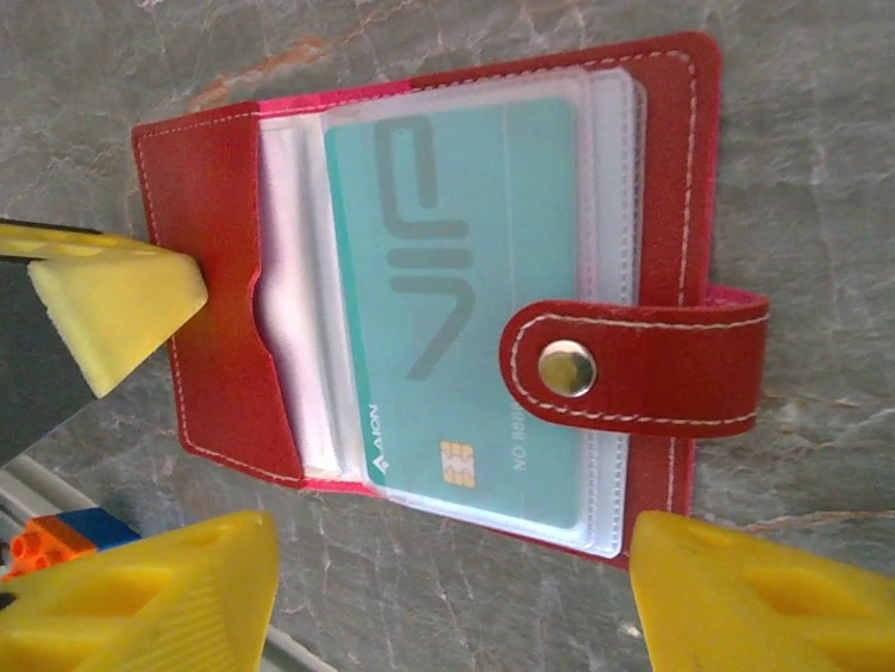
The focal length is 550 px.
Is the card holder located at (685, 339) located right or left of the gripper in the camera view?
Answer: right
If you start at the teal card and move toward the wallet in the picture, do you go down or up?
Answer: down
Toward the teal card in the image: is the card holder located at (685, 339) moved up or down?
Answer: up
